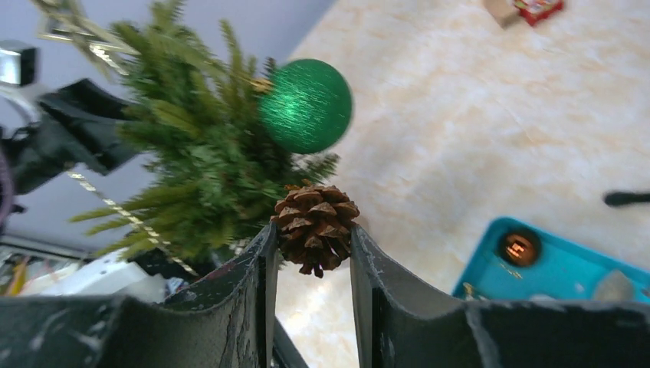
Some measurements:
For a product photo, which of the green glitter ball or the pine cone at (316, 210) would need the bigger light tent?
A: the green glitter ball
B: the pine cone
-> A
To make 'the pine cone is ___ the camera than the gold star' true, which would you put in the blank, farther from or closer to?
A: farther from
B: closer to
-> B
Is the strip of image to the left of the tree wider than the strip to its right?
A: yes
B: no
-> B
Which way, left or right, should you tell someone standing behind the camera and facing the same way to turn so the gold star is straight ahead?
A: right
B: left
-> B
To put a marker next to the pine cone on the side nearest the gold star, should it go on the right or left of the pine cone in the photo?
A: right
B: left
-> B
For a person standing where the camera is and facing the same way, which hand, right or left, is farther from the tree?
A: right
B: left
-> A
